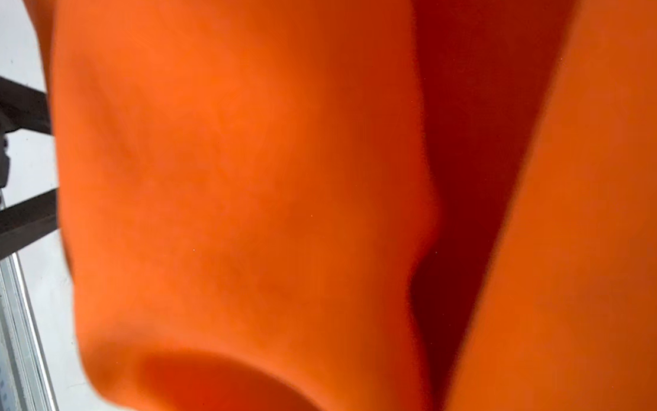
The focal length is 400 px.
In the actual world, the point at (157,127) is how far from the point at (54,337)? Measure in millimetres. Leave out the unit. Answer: 231
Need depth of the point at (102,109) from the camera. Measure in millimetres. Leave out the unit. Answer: 49
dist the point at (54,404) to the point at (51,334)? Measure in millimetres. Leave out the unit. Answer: 44
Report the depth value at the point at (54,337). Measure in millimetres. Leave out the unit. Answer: 211
